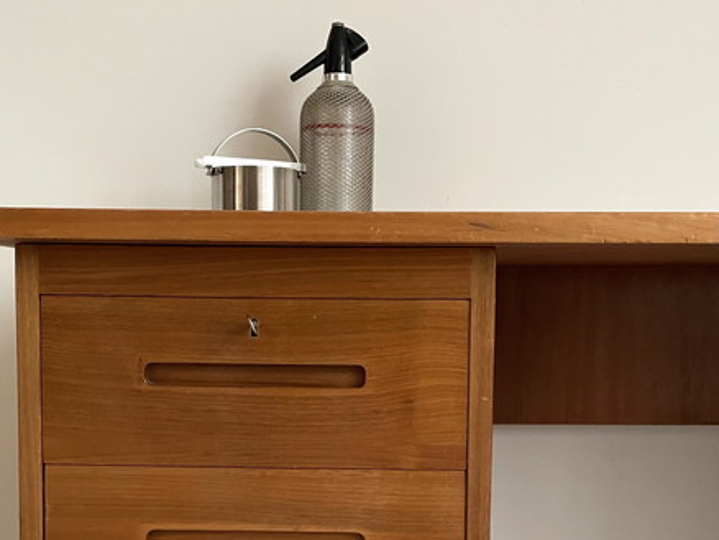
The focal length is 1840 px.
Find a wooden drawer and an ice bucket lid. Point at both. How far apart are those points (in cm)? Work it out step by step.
Wooden drawer: pixel (255, 381), depth ~ 182.7 cm
Ice bucket lid: pixel (253, 163), depth ~ 220.4 cm
Offset across the image ~ 28.9 cm
Depth offset = 220.4 - 182.7 = 37.7 cm
Total distance = sqrt(offset across the image**2 + depth offset**2) = sqrt(28.9**2 + 37.7**2) = 47.5 cm
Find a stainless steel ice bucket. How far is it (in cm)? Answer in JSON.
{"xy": [253, 179], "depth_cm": 220.7}
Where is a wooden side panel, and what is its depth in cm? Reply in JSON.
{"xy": [32, 532], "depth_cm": 183.6}
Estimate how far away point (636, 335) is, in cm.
263.2
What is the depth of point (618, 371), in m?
2.655
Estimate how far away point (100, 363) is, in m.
1.821
